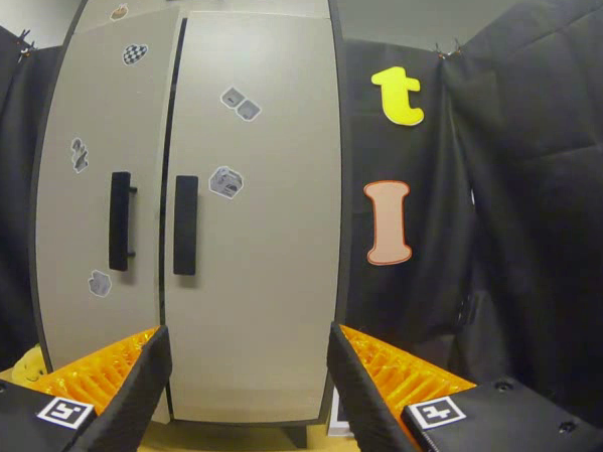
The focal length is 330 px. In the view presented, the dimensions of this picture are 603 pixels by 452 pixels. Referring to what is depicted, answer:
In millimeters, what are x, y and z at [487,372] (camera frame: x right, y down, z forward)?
(659, 581, 861)

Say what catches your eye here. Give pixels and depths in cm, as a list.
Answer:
- handles (186, 224): 39.9 cm
- cabinet (250, 128): 41.8 cm

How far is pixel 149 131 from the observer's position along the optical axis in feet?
1.303

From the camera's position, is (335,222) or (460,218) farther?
(460,218)

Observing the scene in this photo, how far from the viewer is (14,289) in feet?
2.625

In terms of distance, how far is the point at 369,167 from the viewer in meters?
1.050

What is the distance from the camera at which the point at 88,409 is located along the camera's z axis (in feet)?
0.205

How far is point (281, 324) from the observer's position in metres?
0.433

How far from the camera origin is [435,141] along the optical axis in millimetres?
1078

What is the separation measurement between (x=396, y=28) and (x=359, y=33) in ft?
0.594

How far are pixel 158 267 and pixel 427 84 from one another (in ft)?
3.929

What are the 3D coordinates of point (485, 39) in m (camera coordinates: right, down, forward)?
(0.697, -0.707, 0.819)

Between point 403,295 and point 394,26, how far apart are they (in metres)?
1.221

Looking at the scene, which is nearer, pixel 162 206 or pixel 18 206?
pixel 162 206

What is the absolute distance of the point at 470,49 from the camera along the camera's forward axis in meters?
0.916

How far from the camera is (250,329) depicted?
42.7cm

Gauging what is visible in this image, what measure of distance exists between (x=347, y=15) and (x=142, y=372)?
1.456m
